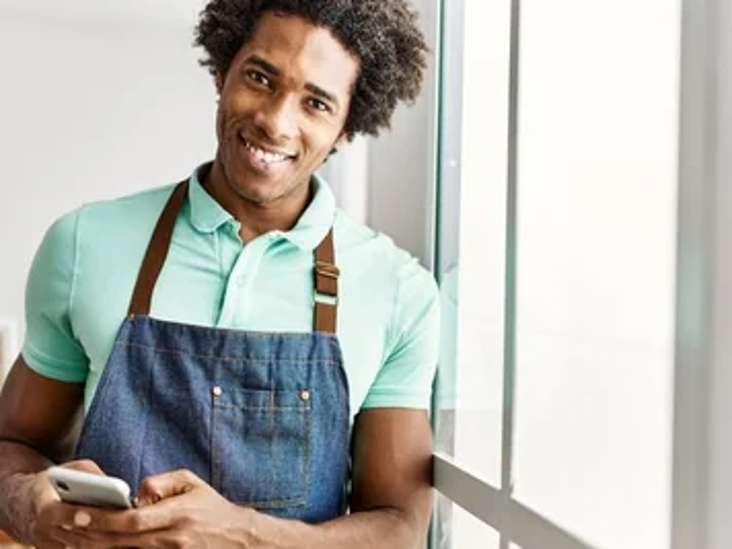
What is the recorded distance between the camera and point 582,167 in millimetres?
1078

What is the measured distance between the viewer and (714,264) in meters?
0.66

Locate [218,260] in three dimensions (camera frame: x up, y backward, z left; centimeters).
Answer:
(2, -140, 16)

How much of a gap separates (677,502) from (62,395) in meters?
0.88

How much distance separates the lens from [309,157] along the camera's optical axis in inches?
54.2

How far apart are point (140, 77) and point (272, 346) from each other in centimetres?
411

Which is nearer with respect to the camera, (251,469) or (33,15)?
(251,469)

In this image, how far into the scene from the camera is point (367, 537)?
4.33 ft

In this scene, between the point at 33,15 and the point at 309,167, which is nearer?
the point at 309,167

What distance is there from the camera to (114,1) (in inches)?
188

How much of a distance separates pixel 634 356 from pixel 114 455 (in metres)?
0.63

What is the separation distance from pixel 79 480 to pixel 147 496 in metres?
0.08

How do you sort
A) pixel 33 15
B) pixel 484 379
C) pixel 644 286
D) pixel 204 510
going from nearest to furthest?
pixel 644 286
pixel 204 510
pixel 484 379
pixel 33 15

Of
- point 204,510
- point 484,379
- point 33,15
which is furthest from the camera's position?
point 33,15

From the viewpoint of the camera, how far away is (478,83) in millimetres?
1499

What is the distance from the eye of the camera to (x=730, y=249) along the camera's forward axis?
2.09 feet

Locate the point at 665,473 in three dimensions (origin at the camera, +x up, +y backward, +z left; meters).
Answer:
(-0.13, -0.85, -0.20)

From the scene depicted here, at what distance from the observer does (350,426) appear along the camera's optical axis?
4.59 ft

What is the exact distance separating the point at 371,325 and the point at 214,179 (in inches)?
9.4

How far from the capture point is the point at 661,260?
886 millimetres

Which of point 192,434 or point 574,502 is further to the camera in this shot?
point 192,434

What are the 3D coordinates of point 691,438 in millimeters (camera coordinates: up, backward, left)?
(-90, -704, -179)

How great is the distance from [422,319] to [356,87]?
0.27 m
